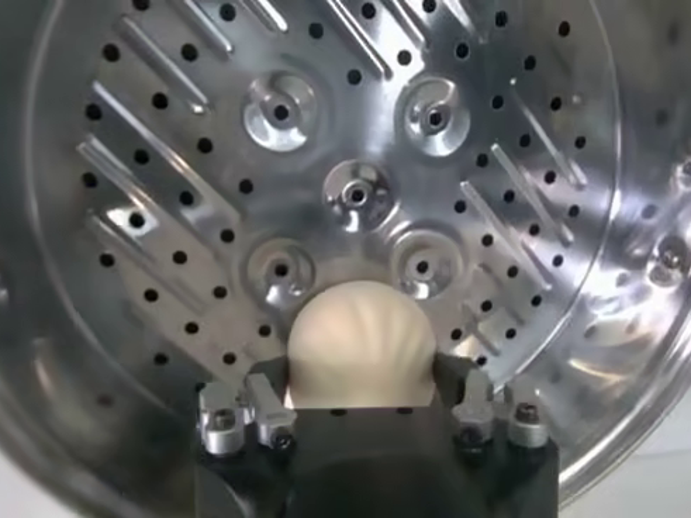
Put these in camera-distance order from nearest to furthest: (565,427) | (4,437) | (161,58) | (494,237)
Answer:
(4,437), (161,58), (565,427), (494,237)

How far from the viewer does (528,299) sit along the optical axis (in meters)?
0.26

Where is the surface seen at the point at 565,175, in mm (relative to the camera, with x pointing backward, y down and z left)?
(-241, -44, -115)

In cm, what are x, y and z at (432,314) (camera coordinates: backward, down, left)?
(-25.0, 3.0, -4.7)

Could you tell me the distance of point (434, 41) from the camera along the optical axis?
0.21 metres

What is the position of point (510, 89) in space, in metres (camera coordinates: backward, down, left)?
(-0.223, -0.082, -0.079)

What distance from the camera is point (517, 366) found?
261 millimetres

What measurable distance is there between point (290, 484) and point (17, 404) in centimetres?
9.9

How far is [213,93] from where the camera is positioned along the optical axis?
19.8 centimetres

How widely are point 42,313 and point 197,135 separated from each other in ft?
0.31

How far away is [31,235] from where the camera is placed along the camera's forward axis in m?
0.18

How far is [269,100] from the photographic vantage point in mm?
203

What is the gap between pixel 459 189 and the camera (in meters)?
0.23

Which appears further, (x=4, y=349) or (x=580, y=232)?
(x=580, y=232)

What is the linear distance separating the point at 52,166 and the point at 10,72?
3.7cm

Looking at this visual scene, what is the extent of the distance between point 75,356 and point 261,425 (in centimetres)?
9.6

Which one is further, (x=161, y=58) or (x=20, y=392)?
(x=161, y=58)

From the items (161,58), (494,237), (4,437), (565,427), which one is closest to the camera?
(4,437)

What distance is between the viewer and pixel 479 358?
0.870ft

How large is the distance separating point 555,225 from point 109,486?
237 millimetres

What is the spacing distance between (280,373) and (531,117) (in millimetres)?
174

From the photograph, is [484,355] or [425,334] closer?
[425,334]

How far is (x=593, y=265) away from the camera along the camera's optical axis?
247 millimetres
